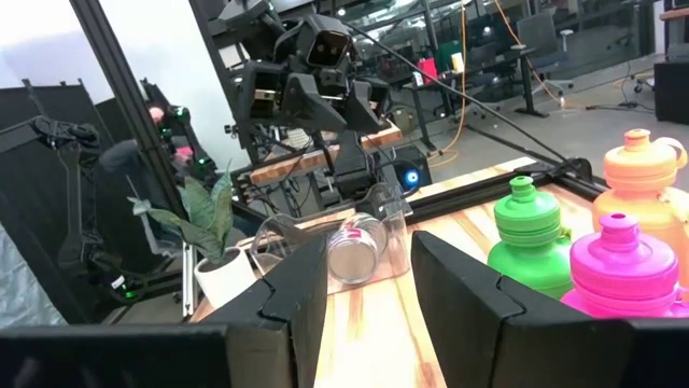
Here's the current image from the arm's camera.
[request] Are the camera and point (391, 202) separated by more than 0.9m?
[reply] No.
